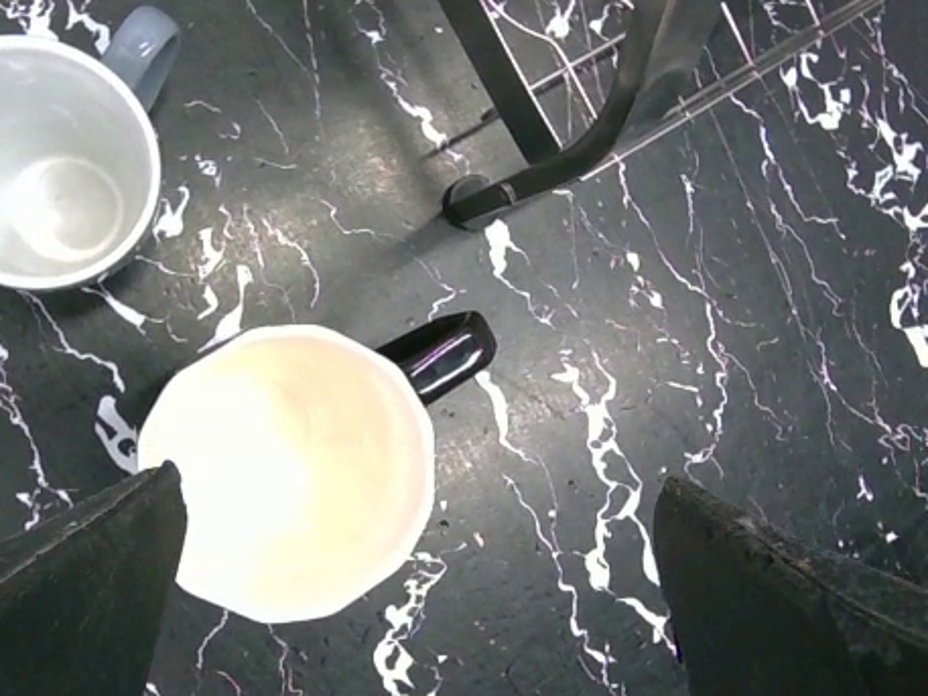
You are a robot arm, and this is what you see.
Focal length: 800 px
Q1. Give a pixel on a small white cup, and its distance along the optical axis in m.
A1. (23, 159), 0.28m

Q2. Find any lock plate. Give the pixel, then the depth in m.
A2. This photo doesn't show any lock plate.

